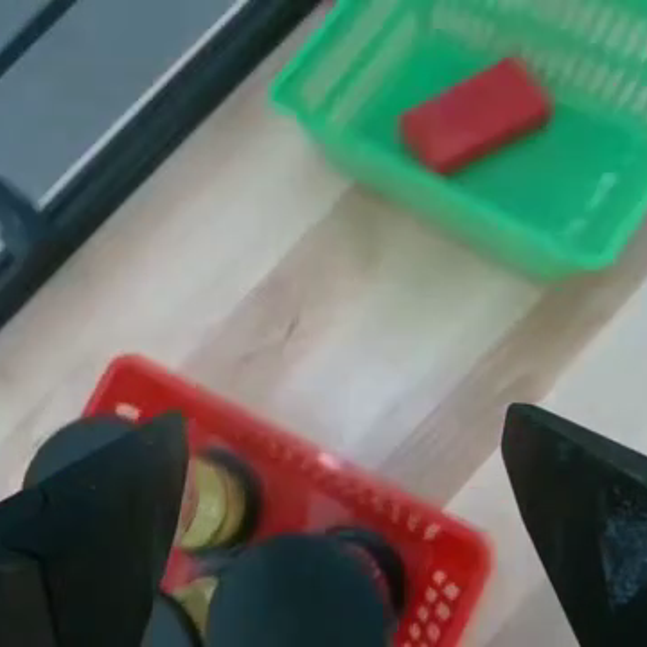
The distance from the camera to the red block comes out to 26.5 cm.
